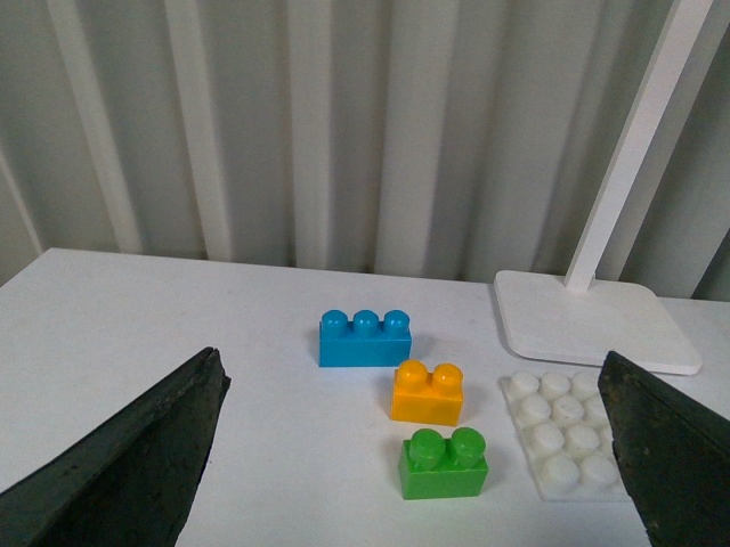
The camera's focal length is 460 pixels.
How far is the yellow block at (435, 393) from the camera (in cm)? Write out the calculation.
Actual size ≈ 6.6 cm
Edges: (392, 389), (464, 396)
Size in pixels = √((464 − 392)² + (396 − 389)²) = 72 px
Distance = focal length × actual size ÷ size in pixels = 460 × 6.6 ÷ 72 = 42.2 cm
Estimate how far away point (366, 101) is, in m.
0.61
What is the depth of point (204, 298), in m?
0.59
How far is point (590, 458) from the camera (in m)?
0.39
